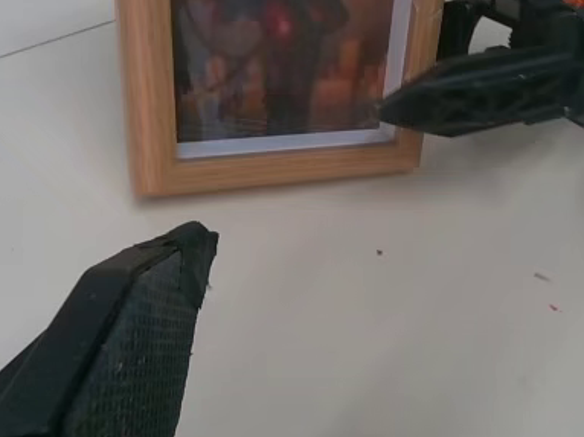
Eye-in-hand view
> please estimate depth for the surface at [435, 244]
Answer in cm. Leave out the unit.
23.4
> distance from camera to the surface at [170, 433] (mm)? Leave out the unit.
86
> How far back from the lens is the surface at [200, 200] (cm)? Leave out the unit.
23.1
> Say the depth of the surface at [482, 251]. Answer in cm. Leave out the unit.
23.5
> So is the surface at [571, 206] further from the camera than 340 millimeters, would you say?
no
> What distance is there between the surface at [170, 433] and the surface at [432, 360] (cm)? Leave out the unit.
13.5
